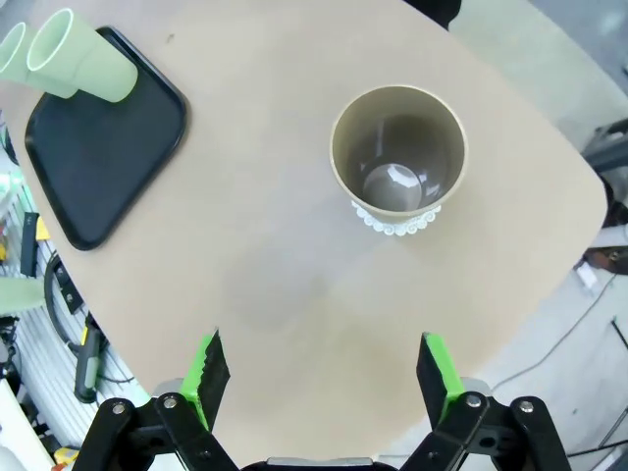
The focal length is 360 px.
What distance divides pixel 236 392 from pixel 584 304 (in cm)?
120.8

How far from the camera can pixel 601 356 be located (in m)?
0.979

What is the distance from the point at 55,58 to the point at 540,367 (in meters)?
1.456

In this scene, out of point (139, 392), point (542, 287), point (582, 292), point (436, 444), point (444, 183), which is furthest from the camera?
point (582, 292)

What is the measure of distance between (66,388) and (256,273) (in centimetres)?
62.5

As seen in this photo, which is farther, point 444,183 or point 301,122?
point 301,122

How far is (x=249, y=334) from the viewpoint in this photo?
38.6 cm

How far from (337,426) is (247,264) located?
20.9 centimetres

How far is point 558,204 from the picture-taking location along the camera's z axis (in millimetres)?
326

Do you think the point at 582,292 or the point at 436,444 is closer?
the point at 436,444

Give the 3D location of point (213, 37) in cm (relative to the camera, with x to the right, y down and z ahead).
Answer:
(-14.3, -28.0, 41.1)

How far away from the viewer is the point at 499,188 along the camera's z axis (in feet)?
1.120

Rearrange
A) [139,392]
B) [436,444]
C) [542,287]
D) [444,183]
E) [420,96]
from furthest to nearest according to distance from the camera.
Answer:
[139,392] > [542,287] > [444,183] > [420,96] > [436,444]

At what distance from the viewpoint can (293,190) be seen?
1.255ft

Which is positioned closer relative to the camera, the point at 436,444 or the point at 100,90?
the point at 436,444

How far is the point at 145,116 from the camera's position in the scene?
41.7 centimetres

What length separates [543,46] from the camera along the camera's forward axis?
1.132 m

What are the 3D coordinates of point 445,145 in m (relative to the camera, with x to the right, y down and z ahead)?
(0.092, -0.072, 0.239)

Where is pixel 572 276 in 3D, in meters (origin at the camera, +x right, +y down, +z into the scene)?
(0.881, 0.109, 1.016)

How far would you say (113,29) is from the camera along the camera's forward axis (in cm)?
43.7

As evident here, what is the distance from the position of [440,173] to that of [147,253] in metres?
0.352

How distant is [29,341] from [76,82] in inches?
26.36

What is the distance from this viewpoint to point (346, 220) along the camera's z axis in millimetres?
371
